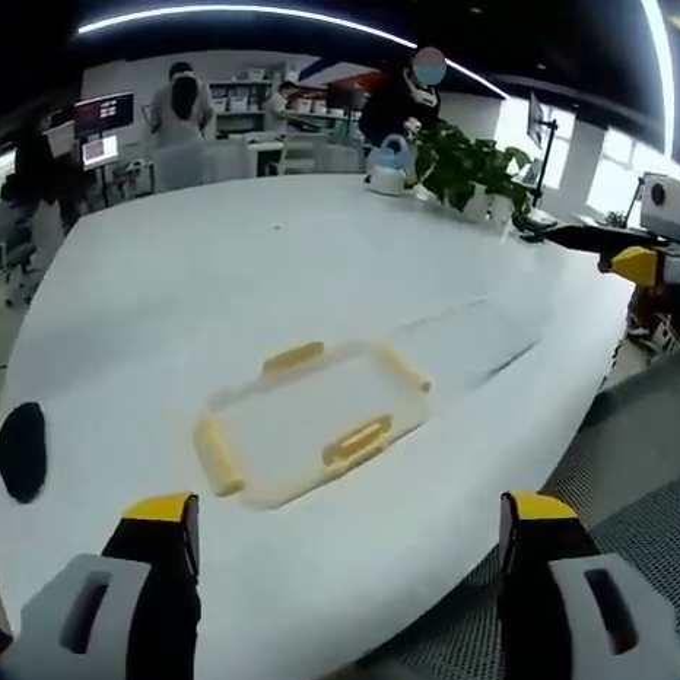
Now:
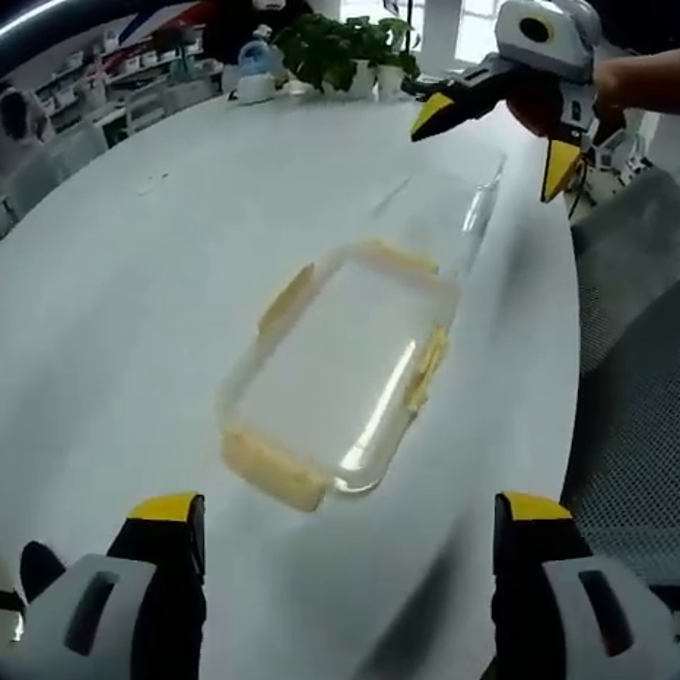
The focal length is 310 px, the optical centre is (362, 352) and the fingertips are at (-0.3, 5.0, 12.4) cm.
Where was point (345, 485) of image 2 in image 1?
[253, 495]
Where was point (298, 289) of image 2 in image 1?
[307, 356]
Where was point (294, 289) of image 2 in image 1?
[302, 354]
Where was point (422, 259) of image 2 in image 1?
[419, 375]
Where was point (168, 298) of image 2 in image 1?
[226, 319]
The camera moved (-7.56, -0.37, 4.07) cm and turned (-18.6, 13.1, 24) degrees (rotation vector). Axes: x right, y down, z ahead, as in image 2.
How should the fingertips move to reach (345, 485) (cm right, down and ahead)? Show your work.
Match in image 1: (253, 495)
Lens distortion: large, but it mostly cancels out here
With the camera's turn undone = (253, 495) rotated by (18.6, -13.1, -24) degrees = (233, 439)
Disparity in x = 233 − 345 = -112 px
Pixels from centre = 233 − 362 = -129 px
Depth = (focal length × move right − pixels from centre × move ahead) ÷ disparity = (310 × (-7.56) − (-129) × 4.07) ÷ (-112) = (-2343.6 − (-525.03)) ÷ (-112) = -1818.57 ÷ (-112) = 16.2 cm
Right of the camera ≈ -1.0 cm
Down from the camera ≈ 7.4 cm
From the fingertips = (right, down, depth) − fingertips = (-1.0, 7.4, 16.2) − (-0.3, 5.0, 12.4) = (-0.7, 2.4, 3.8) cm
Would the fingertips close on that exact spot? no
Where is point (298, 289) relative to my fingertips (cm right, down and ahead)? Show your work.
Match in image 1: (307, 356)
Lens distortion: small
With the camera's turn undone = (307, 356) rotated by (18.6, -13.1, -24) degrees = (212, 293)
Disparity in x = 212 − 298 = -86 px
Pixels from centre = 212 − 362 = -150 px
Depth = (focal length × move right − pixels from centre × move ahead) ÷ disparity = (310 × (-7.56) − (-150) × 4.07) ÷ (-86) = (-2343.6 − (-610.5)) ÷ (-86) = -1733.1 ÷ (-86) = 20.2 cm
Right of the camera ≈ -4.3 cm
Down from the camera ≈ -4.2 cm
From the fingertips = (right, down, depth) − fingertips = (-4.3, -4.2, 20.2) − (-0.3, 5.0, 12.4) = (-4.0, -9.2, 7.8) cm
Would the fingertips close on that exact spot? no
